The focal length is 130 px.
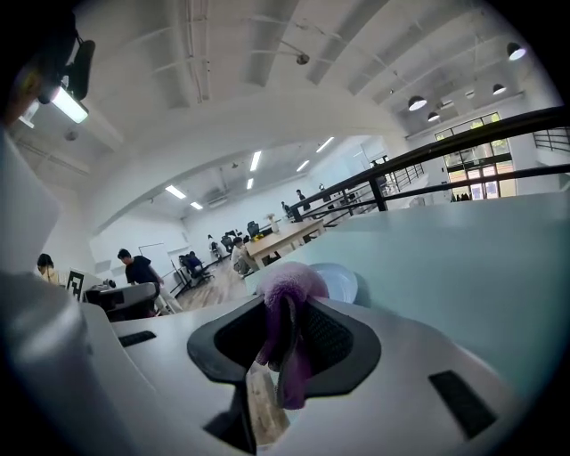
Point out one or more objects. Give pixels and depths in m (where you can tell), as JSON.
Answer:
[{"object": "black railing", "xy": [420, 153]}, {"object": "plate", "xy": [337, 282], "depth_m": 0.319}, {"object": "cloth", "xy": [287, 304]}]

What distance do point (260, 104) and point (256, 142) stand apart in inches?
37.50

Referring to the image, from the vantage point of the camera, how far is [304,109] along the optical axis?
7.836 ft

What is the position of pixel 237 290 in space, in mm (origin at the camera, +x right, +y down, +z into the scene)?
(-939, 1230, 2442)

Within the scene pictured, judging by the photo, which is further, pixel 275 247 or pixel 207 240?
pixel 207 240

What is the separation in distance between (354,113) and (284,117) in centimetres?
245.0

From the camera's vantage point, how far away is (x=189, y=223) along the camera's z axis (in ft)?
16.87

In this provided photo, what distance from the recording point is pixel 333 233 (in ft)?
2.29

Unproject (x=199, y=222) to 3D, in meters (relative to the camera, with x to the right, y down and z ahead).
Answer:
(-3.694, -0.289, 5.281)

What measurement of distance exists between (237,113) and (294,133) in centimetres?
113.6

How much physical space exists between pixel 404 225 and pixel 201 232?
6.37 m

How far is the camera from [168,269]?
3170 millimetres

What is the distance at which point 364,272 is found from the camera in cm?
30.6

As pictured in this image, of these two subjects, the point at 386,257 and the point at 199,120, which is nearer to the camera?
the point at 386,257

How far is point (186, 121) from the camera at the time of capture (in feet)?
5.25

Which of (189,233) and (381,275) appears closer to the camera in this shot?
(381,275)

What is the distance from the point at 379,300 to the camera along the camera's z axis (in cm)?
21.0

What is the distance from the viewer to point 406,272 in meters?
0.23
